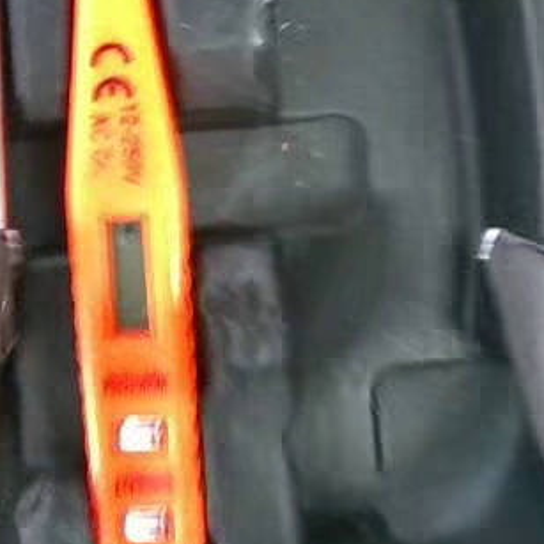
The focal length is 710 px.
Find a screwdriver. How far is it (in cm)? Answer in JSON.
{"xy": [128, 188], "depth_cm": 9.9}
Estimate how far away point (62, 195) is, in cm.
10.9
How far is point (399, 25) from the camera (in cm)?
11.8
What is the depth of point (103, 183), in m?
0.099
